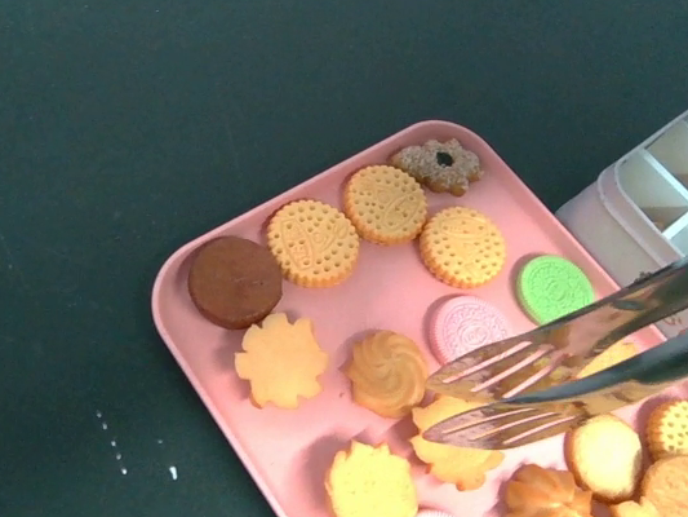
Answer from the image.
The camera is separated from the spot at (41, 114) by 29.4 cm.
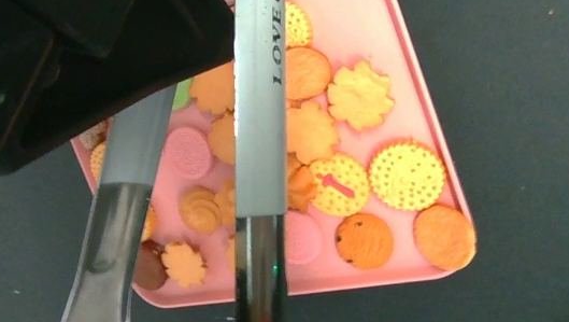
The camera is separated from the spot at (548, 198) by 30.0 cm.
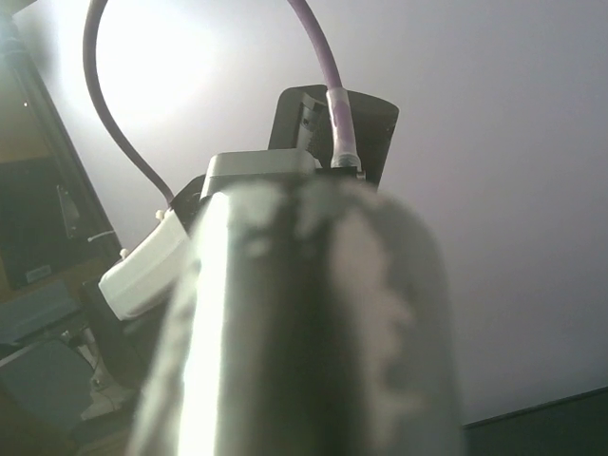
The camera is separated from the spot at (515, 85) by 60.8 cm.
